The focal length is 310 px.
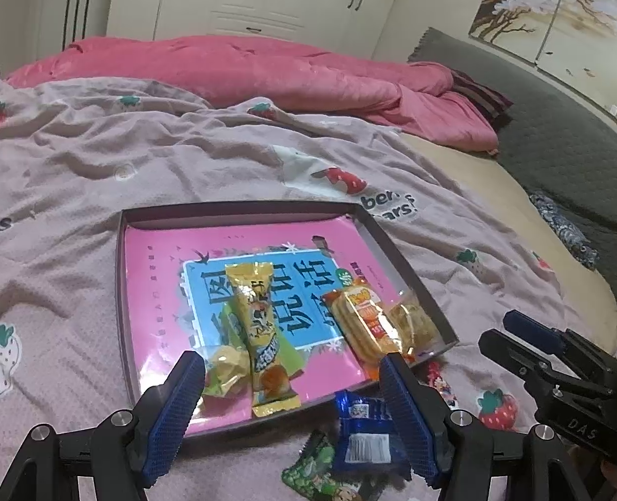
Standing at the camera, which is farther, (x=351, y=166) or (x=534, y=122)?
(x=534, y=122)

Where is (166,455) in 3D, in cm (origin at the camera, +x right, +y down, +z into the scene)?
(-3.9, 5.7, 6.4)

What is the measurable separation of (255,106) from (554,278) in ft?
2.297

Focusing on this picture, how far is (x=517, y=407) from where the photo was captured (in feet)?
0.803

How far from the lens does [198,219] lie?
321 mm

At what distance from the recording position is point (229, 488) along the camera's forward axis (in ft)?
0.509

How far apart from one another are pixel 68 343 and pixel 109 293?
6.0 centimetres

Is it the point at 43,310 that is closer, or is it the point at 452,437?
the point at 452,437

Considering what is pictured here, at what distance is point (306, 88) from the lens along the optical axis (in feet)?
2.360

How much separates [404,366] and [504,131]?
5.771 feet

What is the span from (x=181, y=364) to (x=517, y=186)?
150.8 cm

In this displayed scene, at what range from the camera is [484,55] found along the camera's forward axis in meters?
1.410

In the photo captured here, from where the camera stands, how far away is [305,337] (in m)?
0.267

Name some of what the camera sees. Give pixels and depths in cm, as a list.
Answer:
- shallow dark tray (121, 284): 22.3 cm
- green packet (321, 475): 17.0 cm
- orange cracker pack (363, 326): 26.8 cm
- pink strawberry blanket (53, 184): 27.2 cm
- blue packet (366, 443): 17.1 cm
- small yellow candy (227, 373): 19.2 cm

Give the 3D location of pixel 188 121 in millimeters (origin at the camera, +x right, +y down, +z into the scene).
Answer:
(-210, -233, 482)

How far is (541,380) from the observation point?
0.128 metres

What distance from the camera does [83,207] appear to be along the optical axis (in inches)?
10.70

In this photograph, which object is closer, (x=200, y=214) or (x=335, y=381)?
(x=335, y=381)
